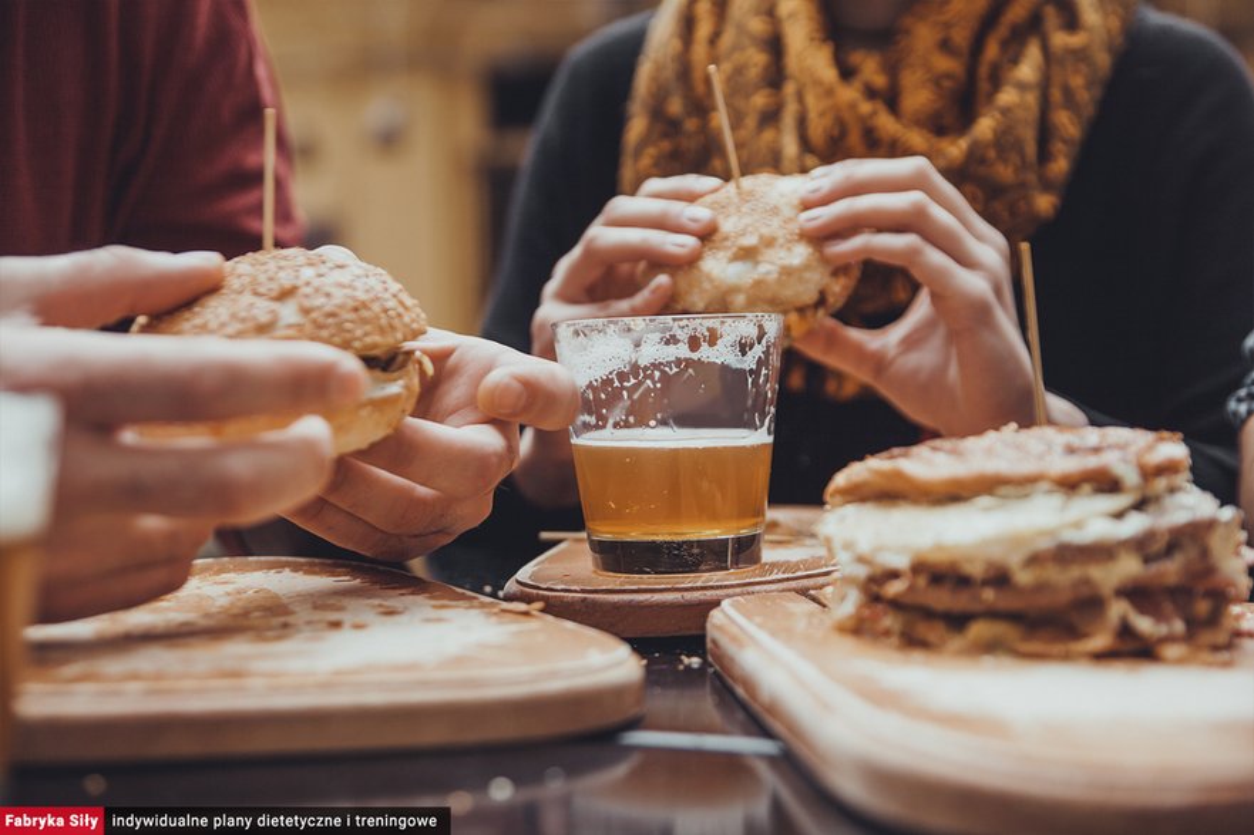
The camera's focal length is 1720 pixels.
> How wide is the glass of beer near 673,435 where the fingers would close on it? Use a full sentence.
The real-world width of the glass of beer near 673,435 is close to 7 cm.
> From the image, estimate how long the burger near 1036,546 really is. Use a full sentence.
Along its longest axis, the burger near 1036,546 measures 12 cm.
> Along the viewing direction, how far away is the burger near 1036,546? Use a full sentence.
The z-distance from the camera to the burger near 1036,546 is 48 cm.
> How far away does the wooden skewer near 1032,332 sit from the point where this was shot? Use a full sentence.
In this image, the depth of the wooden skewer near 1032,332 is roughly 62 cm.
